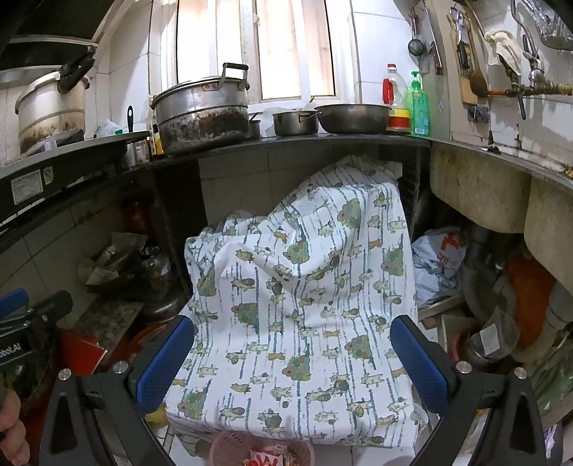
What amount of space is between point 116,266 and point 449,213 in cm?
117.8

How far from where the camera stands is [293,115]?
0.712 metres

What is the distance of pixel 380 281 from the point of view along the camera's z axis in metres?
0.598

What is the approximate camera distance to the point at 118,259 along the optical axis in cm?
66.4

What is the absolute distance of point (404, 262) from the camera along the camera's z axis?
562 millimetres

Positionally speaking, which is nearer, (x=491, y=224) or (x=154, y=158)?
(x=491, y=224)

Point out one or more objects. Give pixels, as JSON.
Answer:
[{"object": "wrapper", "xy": [268, 465]}]

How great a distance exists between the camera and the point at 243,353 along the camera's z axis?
522 millimetres

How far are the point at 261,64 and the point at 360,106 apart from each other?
58.2 centimetres

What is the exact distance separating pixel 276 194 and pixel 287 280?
494 mm

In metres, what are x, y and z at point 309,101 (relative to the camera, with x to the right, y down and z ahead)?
(0.086, -0.514, 0.815)

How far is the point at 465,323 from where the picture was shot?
594 millimetres

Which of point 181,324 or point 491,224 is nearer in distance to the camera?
point 181,324

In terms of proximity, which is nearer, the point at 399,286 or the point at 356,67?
the point at 399,286

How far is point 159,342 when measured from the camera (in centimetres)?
8.3

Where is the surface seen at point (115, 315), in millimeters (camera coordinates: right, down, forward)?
(-619, 283, 637)

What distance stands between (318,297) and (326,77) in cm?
92.1

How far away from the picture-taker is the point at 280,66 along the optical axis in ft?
2.834
